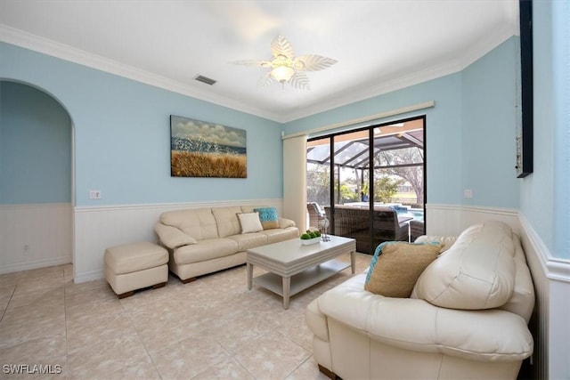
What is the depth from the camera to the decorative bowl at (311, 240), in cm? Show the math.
Edge pixels: (300, 242), (321, 239)
Actual span parallel to the image plane: about 25.3 cm
Apparent span = sqrt((321 - 300)^2 + (242 - 239)^2) = 21 px
Focal length: about 230 px
Distance from the camera = focal length * actual span / apparent span = 230 * 25.3 / 21 = 277.1 cm
